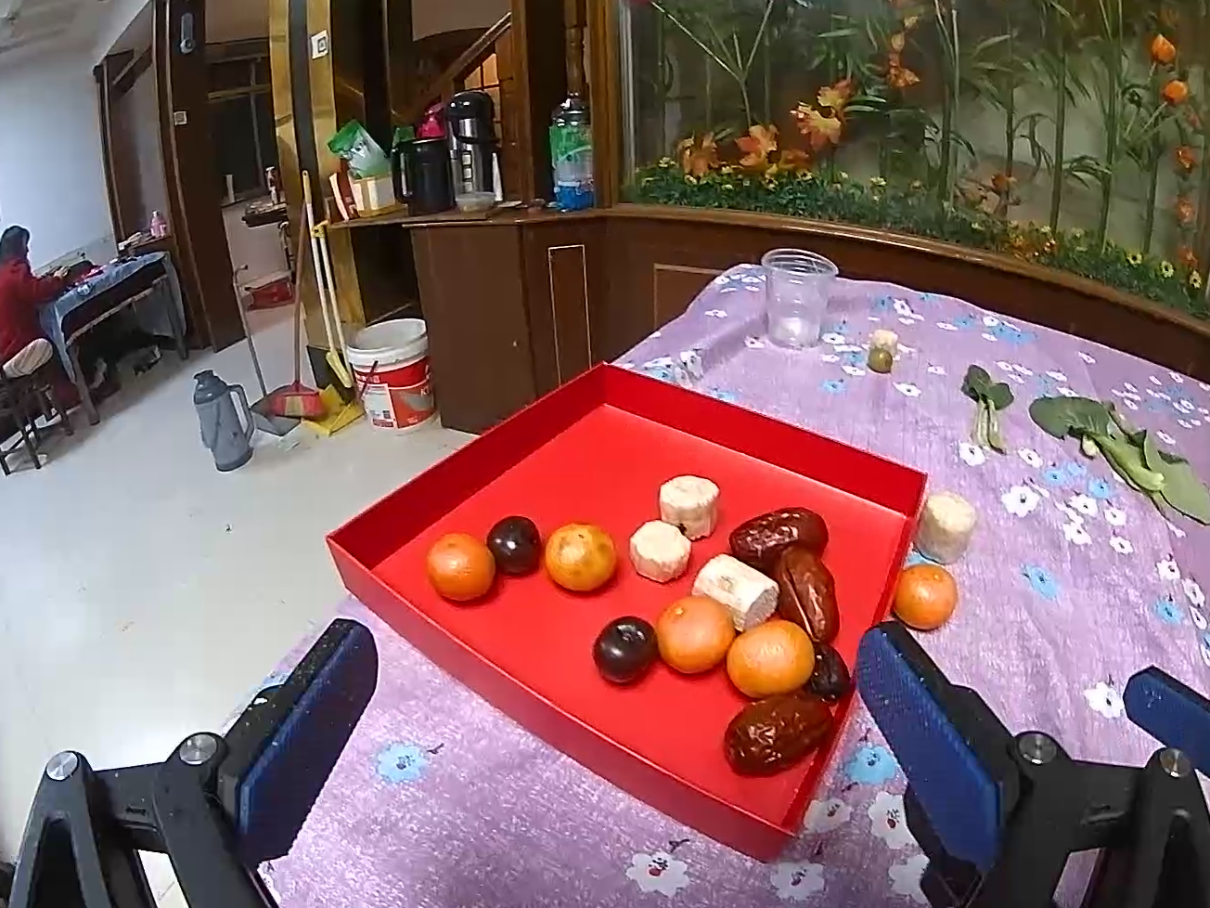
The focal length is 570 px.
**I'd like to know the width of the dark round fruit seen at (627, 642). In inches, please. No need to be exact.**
1

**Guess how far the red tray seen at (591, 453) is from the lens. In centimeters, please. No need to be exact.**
37

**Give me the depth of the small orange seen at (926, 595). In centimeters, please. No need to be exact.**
24

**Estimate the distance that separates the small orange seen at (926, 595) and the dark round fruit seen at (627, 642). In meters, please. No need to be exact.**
0.14

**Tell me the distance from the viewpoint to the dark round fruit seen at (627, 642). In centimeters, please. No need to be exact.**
22

